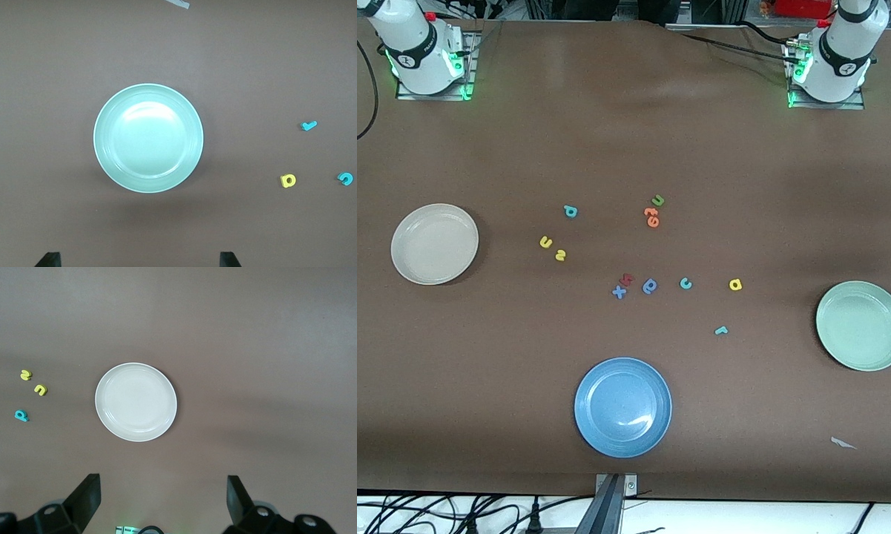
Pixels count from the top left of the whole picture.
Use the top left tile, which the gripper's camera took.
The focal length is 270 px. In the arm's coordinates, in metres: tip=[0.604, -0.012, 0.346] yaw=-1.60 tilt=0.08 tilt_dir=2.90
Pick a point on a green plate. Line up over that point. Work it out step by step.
Green plate: at (148, 139)
Where the gripper would land: (155, 160)
Gap right in the picture ≈ -0.014 m
Gap up in the picture ≈ 0.039 m
Picture right, in the arm's axes = (cos(yaw), sin(yaw)) = (cos(-1.60), sin(-1.60)) = (-0.029, -1.000)
Picture up, in the arm's axes = (-sin(yaw), cos(yaw)) = (1.000, -0.029)
Move = gap right · picture right + gap up · picture up = -0.014 · (-0.029, -1.000) + 0.039 · (1.000, -0.029) = (0.039, 0.013) m
Goal = tip + move = (0.604, -0.012) + (0.039, 0.013) = (0.643, 0.001) m
Distance to move = √(0.039² + 0.013²) = 0.041 m
Lined up before the move (within 0.02 m)? 0.041 ≥ 0.02, so no
